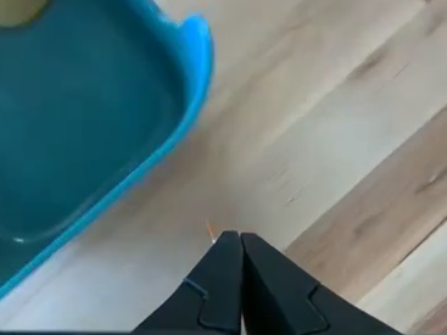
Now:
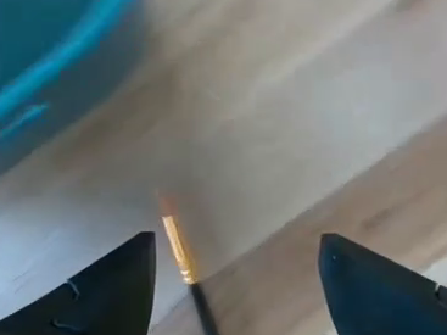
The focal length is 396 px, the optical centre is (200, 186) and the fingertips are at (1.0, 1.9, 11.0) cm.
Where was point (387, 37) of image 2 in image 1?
[352, 96]
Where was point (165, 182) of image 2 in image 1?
[207, 215]
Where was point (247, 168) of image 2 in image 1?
[266, 198]
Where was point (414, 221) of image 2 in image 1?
[390, 224]
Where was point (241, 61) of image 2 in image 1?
[253, 123]
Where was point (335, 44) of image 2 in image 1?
[317, 104]
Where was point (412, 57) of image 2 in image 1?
[371, 108]
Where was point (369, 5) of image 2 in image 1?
[336, 76]
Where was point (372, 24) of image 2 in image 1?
[340, 89]
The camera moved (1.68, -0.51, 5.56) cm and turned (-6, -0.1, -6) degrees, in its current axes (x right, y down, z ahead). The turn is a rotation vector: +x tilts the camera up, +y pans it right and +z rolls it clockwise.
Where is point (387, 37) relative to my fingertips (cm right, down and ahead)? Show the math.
In image 1: (352, 96)
Lens distortion: small
With the camera's turn undone = (352, 96) rotated by (6, 0.1, 6) degrees = (368, 68)
Parallax in y = 68 - 37 = 31 px
Pixels from centre = 68 - 186 = -118 px
Depth = (focal length × move down - pixels from centre × move ahead) / parallax = (396 × (-0.51) - (-118) × 5.56) / 31 = (-201.96 - (-656.08)) / 31 = 454.12 / 31 = 14.6 cm
Right of the camera = (x - centre x) × depth / focal length = (387 - 200) × 14.6 / 396 = 6.9 cm
Down from the camera = (y - centre y) × depth / focal length = (37 - 186) × 14.6 / 396 = -5.5 cm
From the fingertips = (right, down, depth) - fingertips = (6.9, -5.5, 14.6) - (1.0, 1.9, 11.0) = (5.9, -7.4, 3.6) cm
Between the fingers? no
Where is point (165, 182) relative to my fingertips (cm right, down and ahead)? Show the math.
In image 1: (207, 215)
Lens distortion: small
With the camera's turn undone = (207, 215) rotated by (6, 0.1, 6) degrees = (207, 174)
Parallax in x = 207 - 165 = 42 px
Pixels from centre = 207 - 200 = 7 px
Depth = (focal length × move right - pixels from centre × move ahead) / parallax = (396 × 1.68 - 7 × 5.56) / 42 = (665.28 - 38.92) / 42 = 626.36 / 42 = 14.9 cm
Right of the camera = (x - centre x) × depth / focal length = (165 - 200) × 14.9 / 396 = -1.3 cm
Down from the camera = (y - centre y) × depth / focal length = (182 - 186) × 14.9 / 396 = -0.2 cm
From the fingertips = (right, down, depth) - fingertips = (-1.3, -0.2, 14.9) - (1.0, 1.9, 11.0) = (-2.3, -2.1, 3.9) cm
Between the fingers? no
